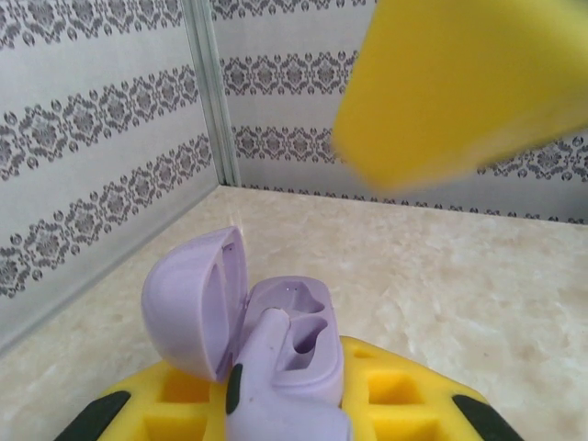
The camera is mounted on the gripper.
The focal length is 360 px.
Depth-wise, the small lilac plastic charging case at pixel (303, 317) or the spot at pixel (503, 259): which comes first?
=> the small lilac plastic charging case at pixel (303, 317)
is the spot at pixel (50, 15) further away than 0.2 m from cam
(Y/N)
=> Y
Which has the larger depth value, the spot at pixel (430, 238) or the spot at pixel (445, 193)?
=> the spot at pixel (445, 193)
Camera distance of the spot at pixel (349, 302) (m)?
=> approximately 0.429 m
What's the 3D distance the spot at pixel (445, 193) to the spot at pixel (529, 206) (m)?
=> approximately 0.133 m
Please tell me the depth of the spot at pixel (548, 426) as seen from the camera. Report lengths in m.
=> approximately 0.287 m
